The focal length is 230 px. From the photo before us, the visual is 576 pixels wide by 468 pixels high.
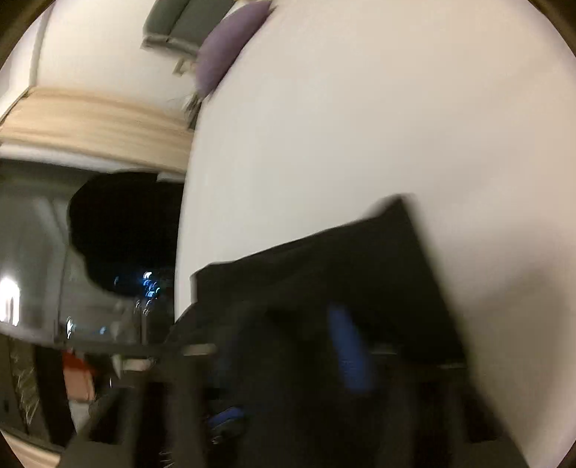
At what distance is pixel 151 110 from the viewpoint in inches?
61.03

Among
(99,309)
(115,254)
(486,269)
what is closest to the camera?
(486,269)

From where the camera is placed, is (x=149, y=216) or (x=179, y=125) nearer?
(x=149, y=216)

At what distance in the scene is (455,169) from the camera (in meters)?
0.105

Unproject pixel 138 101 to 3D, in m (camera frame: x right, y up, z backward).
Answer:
(-1.395, 1.267, -1.525)

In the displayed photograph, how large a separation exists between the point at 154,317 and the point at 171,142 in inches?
57.09

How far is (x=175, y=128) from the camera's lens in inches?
62.22

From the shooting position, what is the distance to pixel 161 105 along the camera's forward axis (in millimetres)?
1671

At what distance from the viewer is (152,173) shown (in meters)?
1.159

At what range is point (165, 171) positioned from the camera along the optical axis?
1469 millimetres

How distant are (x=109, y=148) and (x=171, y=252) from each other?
1.022 metres

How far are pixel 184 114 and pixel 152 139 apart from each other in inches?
18.82

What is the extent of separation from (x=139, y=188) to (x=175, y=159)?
0.573m

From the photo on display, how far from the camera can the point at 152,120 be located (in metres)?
1.478

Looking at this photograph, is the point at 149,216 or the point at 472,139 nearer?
the point at 472,139

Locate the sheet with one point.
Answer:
[402,100]

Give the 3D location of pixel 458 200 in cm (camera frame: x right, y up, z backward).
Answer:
(9.6, 2.1, -10.3)

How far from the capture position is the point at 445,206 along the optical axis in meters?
0.108
